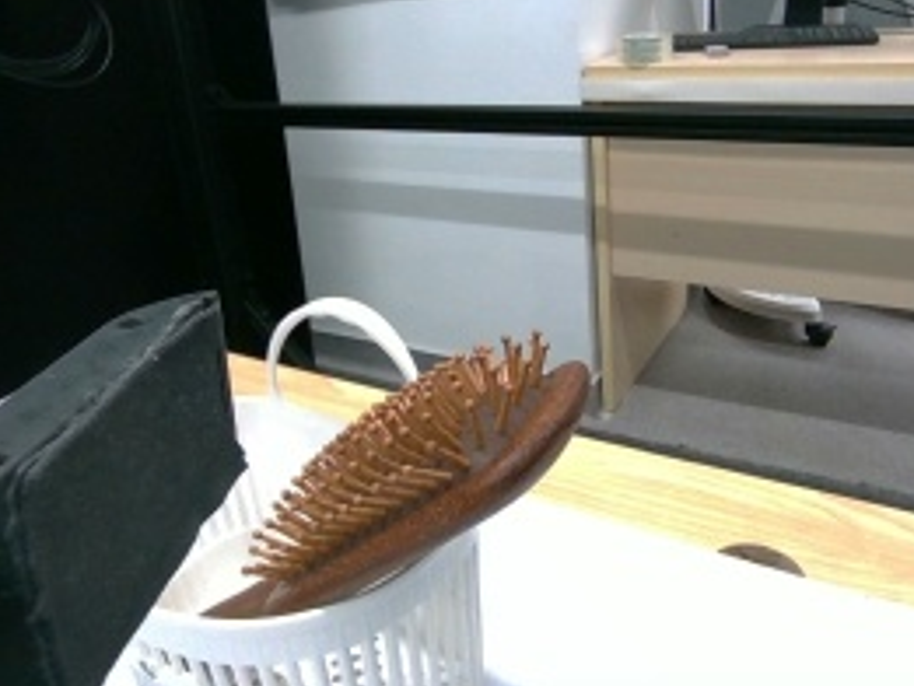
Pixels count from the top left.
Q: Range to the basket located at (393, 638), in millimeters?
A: Looks like 249 millimeters.
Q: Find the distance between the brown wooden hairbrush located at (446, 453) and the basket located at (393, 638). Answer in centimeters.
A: 8 centimeters
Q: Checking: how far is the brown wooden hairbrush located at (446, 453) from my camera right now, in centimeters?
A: Maybe 21 centimeters.
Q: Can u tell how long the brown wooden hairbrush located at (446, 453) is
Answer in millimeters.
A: It comes to about 126 millimeters.
